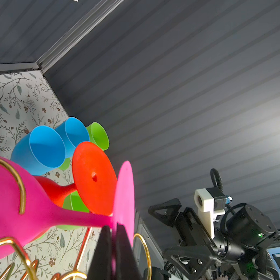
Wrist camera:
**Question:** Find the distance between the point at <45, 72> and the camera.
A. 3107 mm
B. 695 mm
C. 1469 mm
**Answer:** B

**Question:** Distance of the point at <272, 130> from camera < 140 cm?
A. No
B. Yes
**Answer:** B

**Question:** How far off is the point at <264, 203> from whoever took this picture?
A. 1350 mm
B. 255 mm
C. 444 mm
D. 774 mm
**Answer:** D

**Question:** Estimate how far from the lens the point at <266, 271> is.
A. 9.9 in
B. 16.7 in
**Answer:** B

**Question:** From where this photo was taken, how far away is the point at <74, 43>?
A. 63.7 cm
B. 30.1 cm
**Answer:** A

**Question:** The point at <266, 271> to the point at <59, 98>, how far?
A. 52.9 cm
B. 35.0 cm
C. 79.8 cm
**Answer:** C

